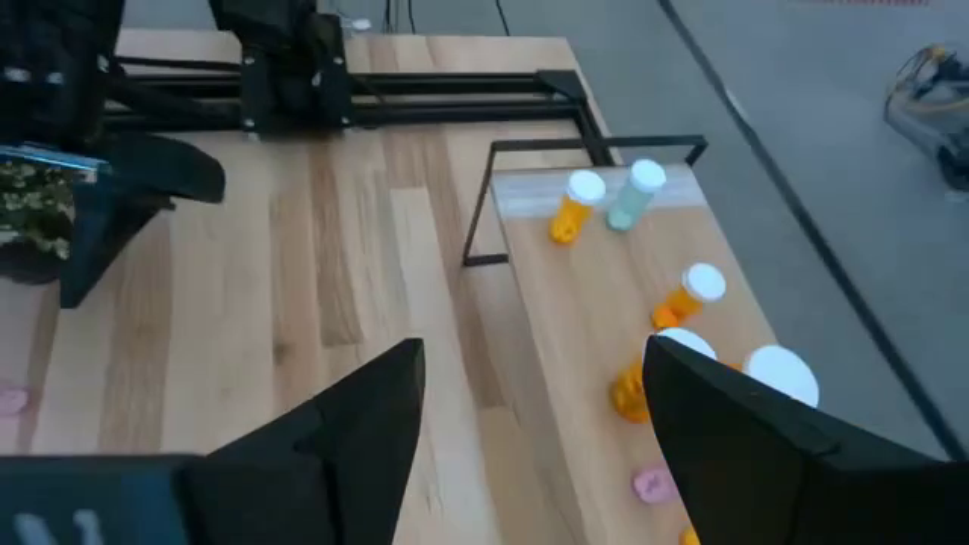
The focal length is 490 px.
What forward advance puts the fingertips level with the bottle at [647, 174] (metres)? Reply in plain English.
The along-axis distance from the fingertips to the bottle at [647, 174] works out to 0.270 m.

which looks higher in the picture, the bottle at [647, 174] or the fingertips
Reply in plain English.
In the picture, the bottle at [647, 174] appears higher than the fingertips.

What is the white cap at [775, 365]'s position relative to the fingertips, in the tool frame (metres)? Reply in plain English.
The end effector reaches the white cap at [775, 365] with its fingertips after moving 0.161 m right, 0.099 m down and 0.162 m forward.

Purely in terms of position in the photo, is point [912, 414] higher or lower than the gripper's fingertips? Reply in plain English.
Point [912, 414] is lower in the photo.

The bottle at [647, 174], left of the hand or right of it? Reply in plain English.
The side of the gripper that the bottle at [647, 174] is on is the right.

